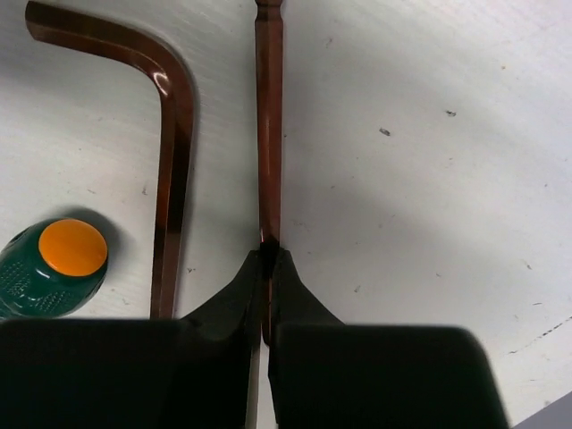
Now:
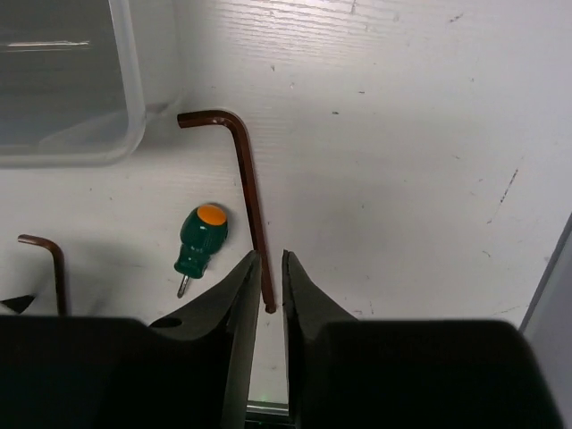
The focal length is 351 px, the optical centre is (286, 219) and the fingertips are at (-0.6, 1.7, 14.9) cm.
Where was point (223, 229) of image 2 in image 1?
[94, 282]
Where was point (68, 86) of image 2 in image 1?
out of view
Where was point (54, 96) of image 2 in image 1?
out of view
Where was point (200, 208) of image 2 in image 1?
[52, 228]
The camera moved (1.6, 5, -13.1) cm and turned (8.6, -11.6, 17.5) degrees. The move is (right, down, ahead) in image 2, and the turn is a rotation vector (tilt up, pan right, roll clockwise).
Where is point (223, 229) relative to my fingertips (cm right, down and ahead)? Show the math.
In image 1: (94, 282)
Lens distortion: small
Corrected for the turn = (94, 282) rotated by (-8.6, 11.6, -17.5) degrees = (204, 374)
Disparity in y = 374 - 229 = 145 px
Pixels from centre = 374 - 219 = 155 px
Depth = (focal length × move down - pixels from centre × move ahead) / disparity = (351 × 5 - 155 × (-13.1)) / 145 = (1755 - (-2030.5)) / 145 = 3785.5 / 145 = 26.1 cm
Right of the camera = (x - centre x) × depth / focal length = (223 - 286) × 26.1 / 351 = -4.7 cm
Down from the camera = (y - centre y) × depth / focal length = (229 - 219) × 26.1 / 351 = 0.7 cm
From the fingertips = (right, down, depth) - fingertips = (-4.7, 0.7, 26.1) - (-0.6, 1.7, 14.9) = (-4.1, -1.0, 11.2) cm
Is that point where the fingertips would close? no
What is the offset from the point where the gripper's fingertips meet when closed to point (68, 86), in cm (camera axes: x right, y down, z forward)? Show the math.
In image 1: out of view, so can't triangulate
Estimated depth ≈ 24.3 cm
Right of the camera ≈ -15.3 cm
Down from the camera ≈ -9.4 cm
From the fingertips = (right, down, depth) - fingertips = (-15.3, -9.4, 24.3) - (-0.6, 1.7, 14.9) = (-14.7, -11.1, 9.4) cm
Is that point where the fingertips would close? no
